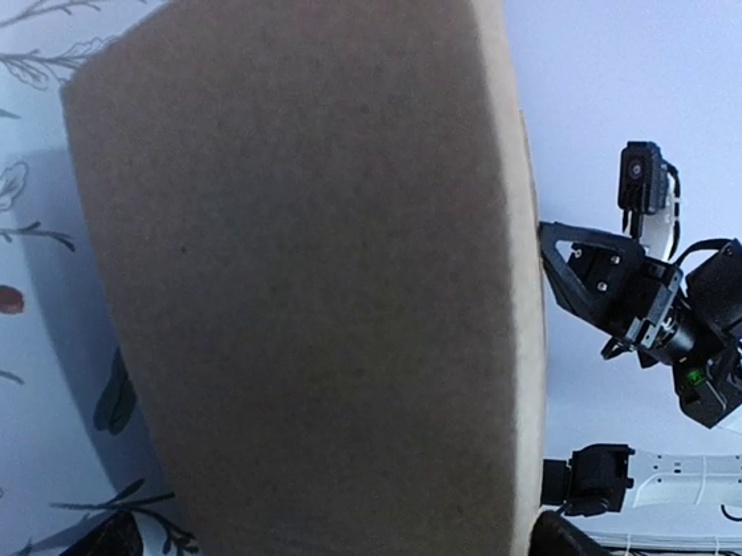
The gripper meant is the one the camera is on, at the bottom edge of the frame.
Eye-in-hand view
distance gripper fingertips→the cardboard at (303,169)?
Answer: 8.1 cm.
